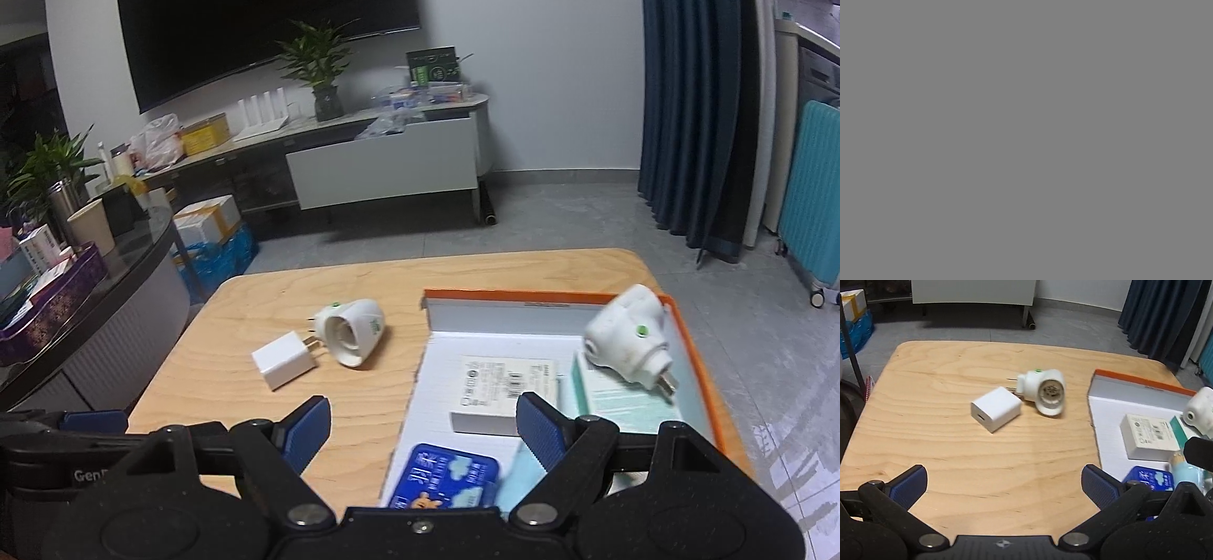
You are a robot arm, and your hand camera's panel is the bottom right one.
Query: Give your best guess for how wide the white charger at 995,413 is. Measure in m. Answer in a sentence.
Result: The width across the white charger at 995,413 works out to 0.056 metres.
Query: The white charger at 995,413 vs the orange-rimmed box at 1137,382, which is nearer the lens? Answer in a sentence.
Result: From the camera's viewpoint, the closer of the white charger at 995,413 and the orange-rimmed box at 1137,382 is the white charger.
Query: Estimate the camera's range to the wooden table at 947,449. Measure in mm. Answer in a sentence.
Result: The z-distance from the camera to the wooden table at 947,449 is 271 millimetres.
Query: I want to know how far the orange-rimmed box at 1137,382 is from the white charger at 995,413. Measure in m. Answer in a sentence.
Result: Measured in 3D, the distance from the orange-rimmed box at 1137,382 to the white charger at 995,413 is 0.220 metres.
